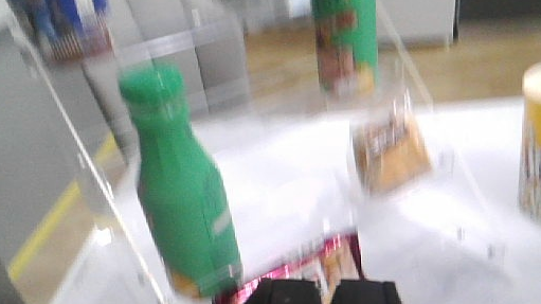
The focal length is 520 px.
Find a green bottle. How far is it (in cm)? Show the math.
Location: (182, 195)
Edges: (140, 68), (215, 293)
Span in the image = √((215 - 140)² + (293 - 68)²) = 237 px
True span ≈ 19.1 cm
Depth = focal length · true span / span in the image = 520 · 19.1 / 237 = 41.9 cm
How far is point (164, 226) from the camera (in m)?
0.406
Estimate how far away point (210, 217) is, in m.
0.411
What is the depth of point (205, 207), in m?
0.404
